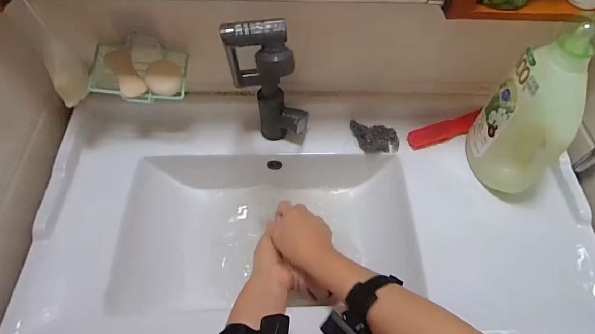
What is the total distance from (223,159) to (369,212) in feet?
1.030

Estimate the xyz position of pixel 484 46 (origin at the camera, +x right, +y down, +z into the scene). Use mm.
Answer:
(366, -234, 697)

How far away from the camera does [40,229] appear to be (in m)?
0.617

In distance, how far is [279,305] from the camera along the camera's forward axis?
531 millimetres

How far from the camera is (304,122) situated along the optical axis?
699 millimetres

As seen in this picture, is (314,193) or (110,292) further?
(314,193)

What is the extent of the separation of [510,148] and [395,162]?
0.212m

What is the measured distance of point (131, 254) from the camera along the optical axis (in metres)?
0.620

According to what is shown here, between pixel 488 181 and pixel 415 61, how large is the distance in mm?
282

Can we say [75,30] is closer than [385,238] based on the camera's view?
Yes

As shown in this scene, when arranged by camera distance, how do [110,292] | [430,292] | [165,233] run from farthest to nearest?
[430,292], [165,233], [110,292]

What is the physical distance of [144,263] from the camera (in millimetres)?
634

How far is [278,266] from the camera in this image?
56.8cm

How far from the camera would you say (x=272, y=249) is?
58.2cm

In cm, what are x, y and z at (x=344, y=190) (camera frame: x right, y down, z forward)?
(10.0, 5.0, 77.1)

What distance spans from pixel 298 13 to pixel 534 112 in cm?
43.1

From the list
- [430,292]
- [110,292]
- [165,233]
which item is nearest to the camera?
[110,292]

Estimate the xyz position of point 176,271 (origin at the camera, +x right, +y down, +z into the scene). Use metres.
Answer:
(-0.209, 0.185, 0.671)

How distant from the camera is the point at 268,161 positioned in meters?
0.749

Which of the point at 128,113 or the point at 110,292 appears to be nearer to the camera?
the point at 110,292

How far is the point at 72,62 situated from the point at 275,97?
296 mm

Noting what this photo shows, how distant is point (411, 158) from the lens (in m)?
0.753

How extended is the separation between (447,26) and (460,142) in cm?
22.5
